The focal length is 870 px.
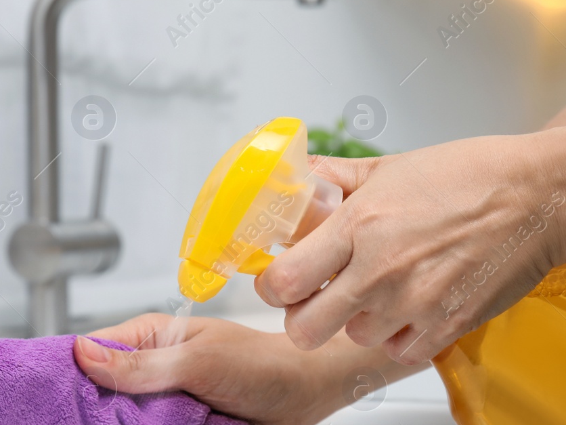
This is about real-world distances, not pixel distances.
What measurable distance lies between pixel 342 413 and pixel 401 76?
1.24 m

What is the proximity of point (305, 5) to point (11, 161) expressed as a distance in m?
0.35

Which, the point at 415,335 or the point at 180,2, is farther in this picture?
the point at 180,2

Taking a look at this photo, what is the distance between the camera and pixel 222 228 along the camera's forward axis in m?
0.36

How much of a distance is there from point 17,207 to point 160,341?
51 cm

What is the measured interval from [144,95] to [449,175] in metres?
0.77

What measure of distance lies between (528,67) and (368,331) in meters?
2.07

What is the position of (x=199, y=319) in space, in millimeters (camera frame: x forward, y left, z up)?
(492, 48, -61)

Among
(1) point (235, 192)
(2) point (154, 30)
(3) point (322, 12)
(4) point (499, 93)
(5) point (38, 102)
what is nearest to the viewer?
(1) point (235, 192)

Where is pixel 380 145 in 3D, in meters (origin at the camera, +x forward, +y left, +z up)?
(1.75, -0.19, 0.13)

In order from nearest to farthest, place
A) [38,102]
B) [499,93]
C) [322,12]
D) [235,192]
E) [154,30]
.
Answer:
1. [235,192]
2. [38,102]
3. [154,30]
4. [322,12]
5. [499,93]

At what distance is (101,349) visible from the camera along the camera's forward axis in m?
0.44

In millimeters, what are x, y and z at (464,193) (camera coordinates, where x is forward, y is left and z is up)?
(395, -81, 8)

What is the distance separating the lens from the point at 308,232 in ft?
1.35

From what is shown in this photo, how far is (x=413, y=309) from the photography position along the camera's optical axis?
39 centimetres

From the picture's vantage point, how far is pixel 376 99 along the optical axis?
162 cm

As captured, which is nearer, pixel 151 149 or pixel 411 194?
pixel 411 194

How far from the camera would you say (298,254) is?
15.2 inches

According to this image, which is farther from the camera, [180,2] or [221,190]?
[180,2]

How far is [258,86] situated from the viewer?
1.32 meters

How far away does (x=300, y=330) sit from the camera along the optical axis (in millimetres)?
400

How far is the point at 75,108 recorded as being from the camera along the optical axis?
100 cm

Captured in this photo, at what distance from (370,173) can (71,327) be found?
22.6 inches
